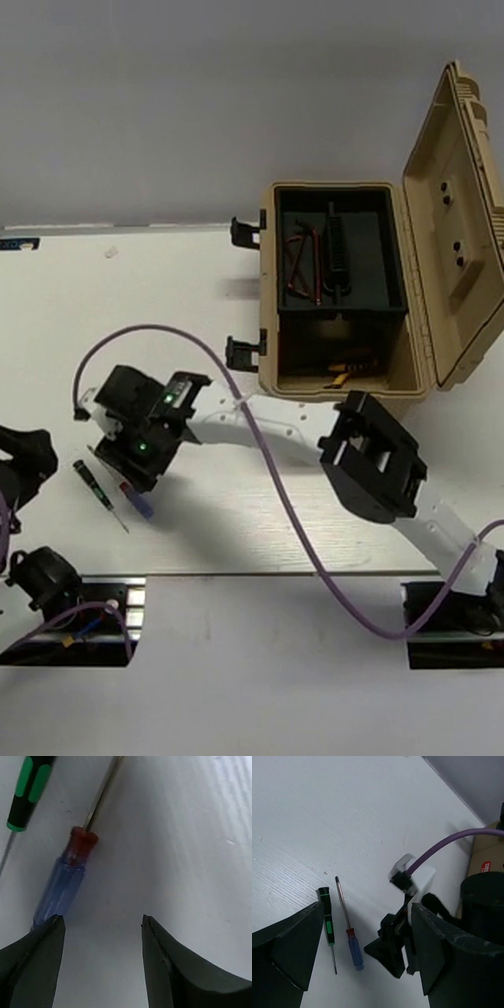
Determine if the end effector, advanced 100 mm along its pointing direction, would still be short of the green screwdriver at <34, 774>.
No.
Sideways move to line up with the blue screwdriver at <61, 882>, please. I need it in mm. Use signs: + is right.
-24
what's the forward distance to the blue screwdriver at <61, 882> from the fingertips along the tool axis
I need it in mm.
26
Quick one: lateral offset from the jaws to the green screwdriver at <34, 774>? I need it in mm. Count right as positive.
-33
